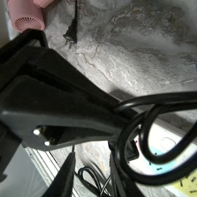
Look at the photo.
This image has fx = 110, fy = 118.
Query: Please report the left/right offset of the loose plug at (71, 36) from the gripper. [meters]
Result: Left: 0.047 m
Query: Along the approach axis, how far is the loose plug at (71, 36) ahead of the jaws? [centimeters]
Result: 19.3 cm
